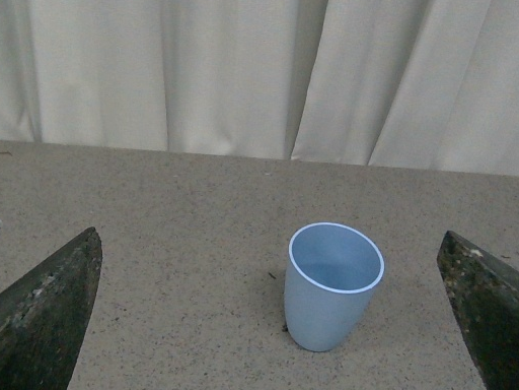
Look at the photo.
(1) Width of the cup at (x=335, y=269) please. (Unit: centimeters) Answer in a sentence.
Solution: To grasp the cup at (x=335, y=269), the gripper must open about 7.2 cm.
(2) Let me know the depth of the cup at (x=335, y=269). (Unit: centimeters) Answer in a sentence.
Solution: In this image, the depth of the cup at (x=335, y=269) is roughly 39.0 cm.
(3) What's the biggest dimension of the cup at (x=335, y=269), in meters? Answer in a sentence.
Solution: The estimate for the length of the cup at (x=335, y=269) is 0.115 m.
